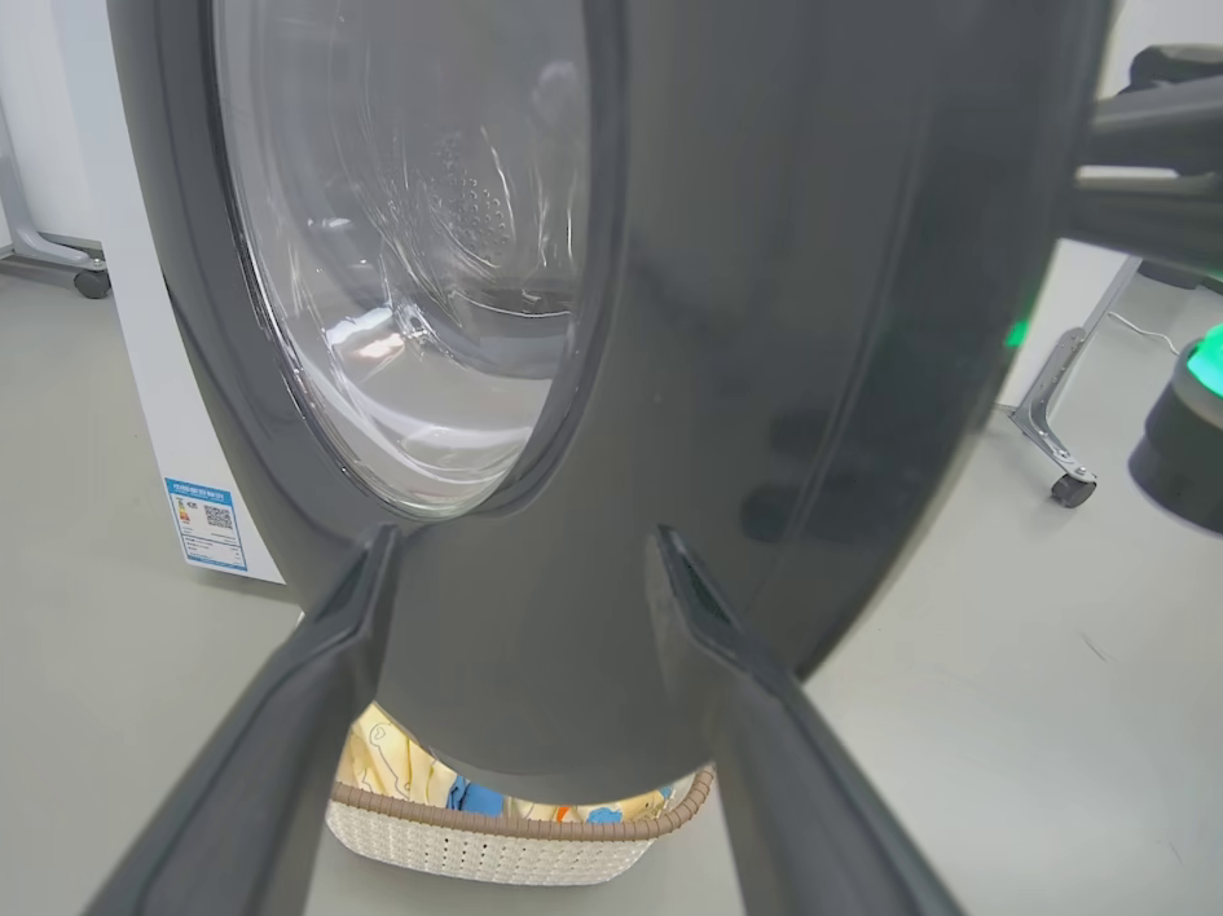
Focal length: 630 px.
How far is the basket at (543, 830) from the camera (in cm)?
40.6
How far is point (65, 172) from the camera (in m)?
1.09
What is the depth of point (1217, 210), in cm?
13.2
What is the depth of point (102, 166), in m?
0.42
